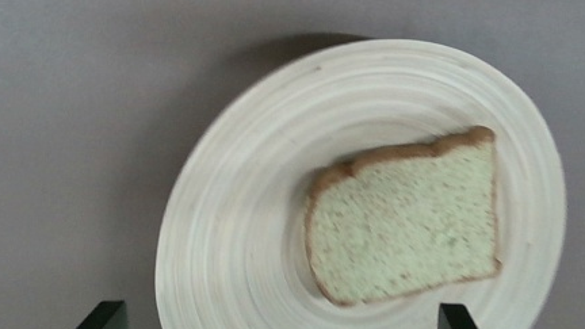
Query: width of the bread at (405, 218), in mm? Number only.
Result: 141
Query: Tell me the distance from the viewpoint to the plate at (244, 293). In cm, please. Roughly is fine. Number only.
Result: 36
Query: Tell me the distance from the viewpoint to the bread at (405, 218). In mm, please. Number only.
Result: 369
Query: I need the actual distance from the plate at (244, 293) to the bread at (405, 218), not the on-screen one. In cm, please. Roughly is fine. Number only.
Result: 12
